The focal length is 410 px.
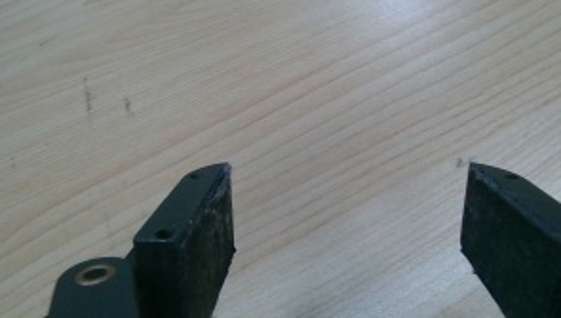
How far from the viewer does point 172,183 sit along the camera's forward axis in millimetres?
185

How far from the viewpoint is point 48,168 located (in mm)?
207

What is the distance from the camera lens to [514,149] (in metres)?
0.157

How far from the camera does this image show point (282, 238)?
15.8cm

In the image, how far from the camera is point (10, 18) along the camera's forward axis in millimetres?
299

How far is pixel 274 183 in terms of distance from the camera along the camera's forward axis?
173 millimetres

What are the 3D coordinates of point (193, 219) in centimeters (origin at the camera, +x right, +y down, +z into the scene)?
(-1.6, 1.1, 7.8)

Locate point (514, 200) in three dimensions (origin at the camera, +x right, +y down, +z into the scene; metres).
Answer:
(0.047, 0.008, 0.079)

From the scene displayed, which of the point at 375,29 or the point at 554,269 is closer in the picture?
the point at 554,269

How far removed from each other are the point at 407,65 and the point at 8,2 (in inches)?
11.56

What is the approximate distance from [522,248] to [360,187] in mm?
89

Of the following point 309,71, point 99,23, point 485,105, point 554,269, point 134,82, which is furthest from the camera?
point 99,23

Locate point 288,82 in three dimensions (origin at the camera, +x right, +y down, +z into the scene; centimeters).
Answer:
(0.4, -3.8, 20.5)

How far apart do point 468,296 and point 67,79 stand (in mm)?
236

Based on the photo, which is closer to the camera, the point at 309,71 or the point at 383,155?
the point at 383,155

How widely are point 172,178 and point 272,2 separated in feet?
0.406

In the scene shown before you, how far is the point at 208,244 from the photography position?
0.277 ft

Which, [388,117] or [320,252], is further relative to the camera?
[388,117]

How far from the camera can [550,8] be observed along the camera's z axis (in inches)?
7.68

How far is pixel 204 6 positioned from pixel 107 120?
0.094 metres

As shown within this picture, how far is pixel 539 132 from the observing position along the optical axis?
159 mm

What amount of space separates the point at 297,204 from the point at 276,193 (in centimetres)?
1.1

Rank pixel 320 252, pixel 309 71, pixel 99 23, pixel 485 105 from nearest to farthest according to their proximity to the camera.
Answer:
pixel 320 252 → pixel 485 105 → pixel 309 71 → pixel 99 23
